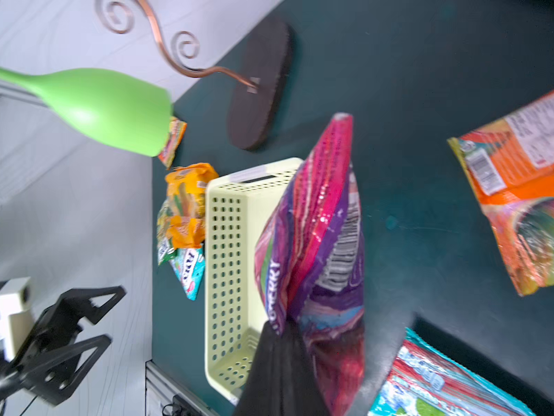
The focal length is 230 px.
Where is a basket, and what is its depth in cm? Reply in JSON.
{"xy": [244, 195], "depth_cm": 43.4}
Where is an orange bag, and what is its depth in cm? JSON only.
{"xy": [187, 181], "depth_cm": 48.8}
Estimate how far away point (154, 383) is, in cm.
66.4
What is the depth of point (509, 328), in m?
0.204
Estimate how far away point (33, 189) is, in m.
0.600
